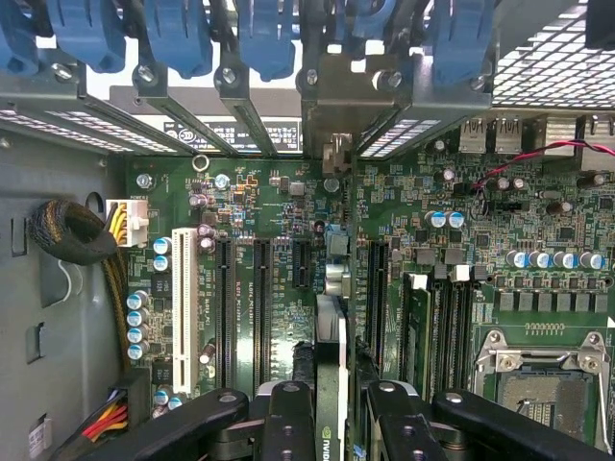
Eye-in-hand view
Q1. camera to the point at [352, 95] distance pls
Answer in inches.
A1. roughly 3.6 inches

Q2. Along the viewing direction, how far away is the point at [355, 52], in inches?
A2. roughly 3.6 inches

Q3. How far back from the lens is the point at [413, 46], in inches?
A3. roughly 3.6 inches

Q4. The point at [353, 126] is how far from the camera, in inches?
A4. roughly 4.7 inches

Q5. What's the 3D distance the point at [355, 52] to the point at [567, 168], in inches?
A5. roughly 6.1 inches

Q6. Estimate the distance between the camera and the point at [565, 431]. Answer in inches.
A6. roughly 8.3 inches

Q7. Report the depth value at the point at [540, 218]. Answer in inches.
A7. roughly 8.0 inches

